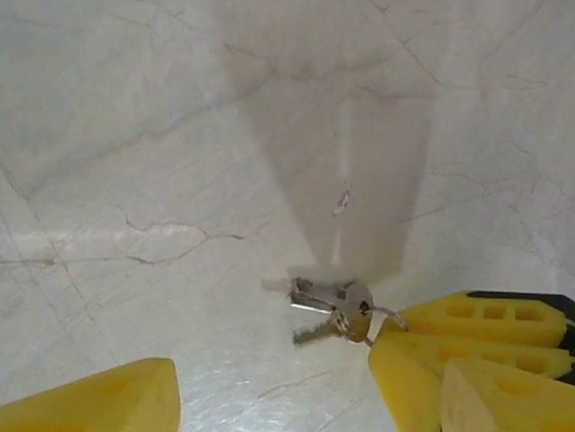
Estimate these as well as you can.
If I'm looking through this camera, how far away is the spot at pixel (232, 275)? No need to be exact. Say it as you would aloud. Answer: one hundred sixty-two millimetres
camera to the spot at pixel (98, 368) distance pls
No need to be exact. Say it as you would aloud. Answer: one hundred forty-seven millimetres
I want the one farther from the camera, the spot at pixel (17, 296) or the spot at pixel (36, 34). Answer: the spot at pixel (17, 296)
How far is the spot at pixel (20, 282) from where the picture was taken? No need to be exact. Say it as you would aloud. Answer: one hundred twenty-four millimetres
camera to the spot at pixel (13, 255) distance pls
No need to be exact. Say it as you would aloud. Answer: one hundred twenty millimetres
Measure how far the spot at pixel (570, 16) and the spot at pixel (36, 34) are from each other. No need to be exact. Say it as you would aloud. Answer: two hundred three millimetres
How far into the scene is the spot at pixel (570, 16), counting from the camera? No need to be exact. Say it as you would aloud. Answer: two hundred sixteen millimetres
